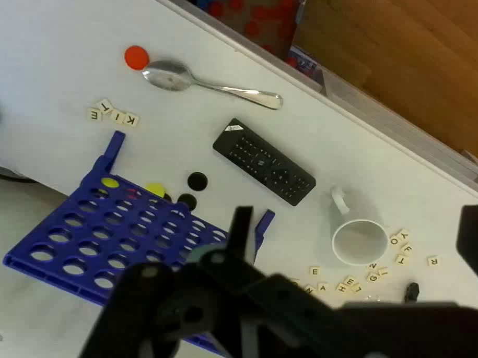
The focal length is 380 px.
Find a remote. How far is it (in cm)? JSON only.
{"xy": [264, 162], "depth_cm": 57.4}
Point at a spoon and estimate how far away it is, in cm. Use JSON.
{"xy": [220, 87], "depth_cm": 54.3}
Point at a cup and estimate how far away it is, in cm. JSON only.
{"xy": [357, 233], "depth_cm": 58.9}
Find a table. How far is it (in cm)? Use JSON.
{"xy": [434, 190], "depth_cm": 61.0}
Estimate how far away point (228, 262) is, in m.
0.11
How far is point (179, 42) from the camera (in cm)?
52.2
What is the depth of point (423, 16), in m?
1.08
